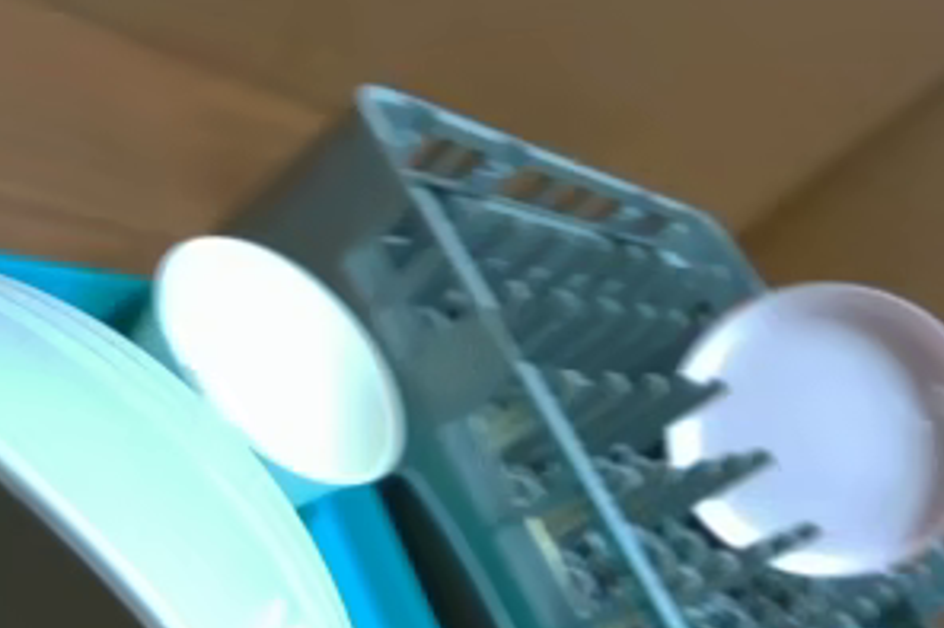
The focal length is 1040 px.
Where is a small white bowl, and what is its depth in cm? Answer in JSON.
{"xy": [862, 400], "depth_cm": 66.2}
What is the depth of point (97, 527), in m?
0.066
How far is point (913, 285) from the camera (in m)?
1.051
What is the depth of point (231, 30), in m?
0.622
